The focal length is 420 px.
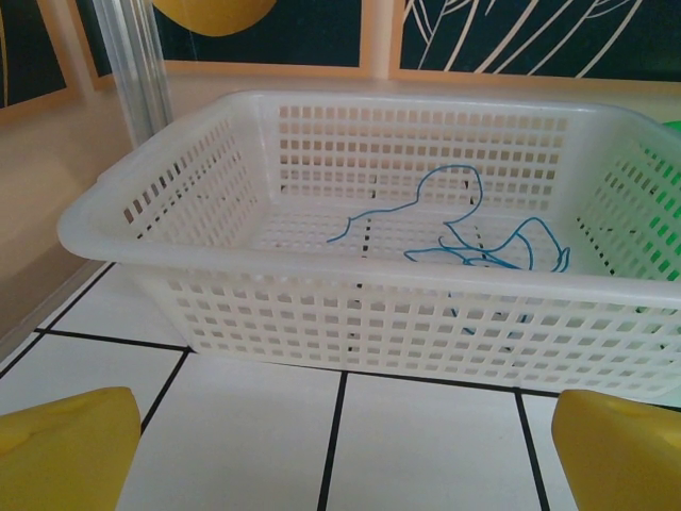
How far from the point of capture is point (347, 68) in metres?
0.438

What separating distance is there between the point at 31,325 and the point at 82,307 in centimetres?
3.1

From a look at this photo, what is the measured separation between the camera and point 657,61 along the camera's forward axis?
0.393 m

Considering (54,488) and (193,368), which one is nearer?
(54,488)

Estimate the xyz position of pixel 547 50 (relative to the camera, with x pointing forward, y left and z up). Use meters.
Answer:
(0.402, -0.202, 0.200)

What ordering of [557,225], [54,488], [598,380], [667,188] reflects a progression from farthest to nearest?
[557,225] → [667,188] → [598,380] → [54,488]

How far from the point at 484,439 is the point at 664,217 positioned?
18.8 cm

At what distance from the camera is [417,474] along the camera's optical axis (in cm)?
19.9

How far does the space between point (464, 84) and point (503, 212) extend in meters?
0.143

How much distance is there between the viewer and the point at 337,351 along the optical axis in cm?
22.9

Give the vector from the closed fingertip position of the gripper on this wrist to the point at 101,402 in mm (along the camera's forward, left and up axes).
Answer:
(-12, 48, 6)

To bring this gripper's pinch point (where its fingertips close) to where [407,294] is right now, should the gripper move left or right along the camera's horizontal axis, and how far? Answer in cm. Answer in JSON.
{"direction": "right", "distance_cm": 2.7}

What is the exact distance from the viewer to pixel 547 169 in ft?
1.221

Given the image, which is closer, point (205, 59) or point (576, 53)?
point (576, 53)

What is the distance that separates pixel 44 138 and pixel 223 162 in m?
0.157

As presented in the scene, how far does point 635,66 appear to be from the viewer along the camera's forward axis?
398mm

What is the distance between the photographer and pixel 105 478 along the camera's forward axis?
83mm

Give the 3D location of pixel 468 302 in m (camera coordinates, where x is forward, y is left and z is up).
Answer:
(0.175, -0.054, -0.019)

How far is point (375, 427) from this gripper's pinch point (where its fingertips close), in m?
0.138

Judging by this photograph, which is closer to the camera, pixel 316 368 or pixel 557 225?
pixel 316 368

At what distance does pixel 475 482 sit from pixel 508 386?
6.4 centimetres

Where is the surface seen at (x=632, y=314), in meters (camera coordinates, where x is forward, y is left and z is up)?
(0.169, -0.119, -0.023)

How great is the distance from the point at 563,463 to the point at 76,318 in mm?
297

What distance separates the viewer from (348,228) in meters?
0.371

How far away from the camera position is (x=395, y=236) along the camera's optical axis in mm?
361

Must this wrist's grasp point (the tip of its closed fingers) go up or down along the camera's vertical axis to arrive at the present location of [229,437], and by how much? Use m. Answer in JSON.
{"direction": "down", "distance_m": 0.057}

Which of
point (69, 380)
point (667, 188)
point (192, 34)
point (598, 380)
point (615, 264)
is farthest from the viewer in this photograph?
point (192, 34)
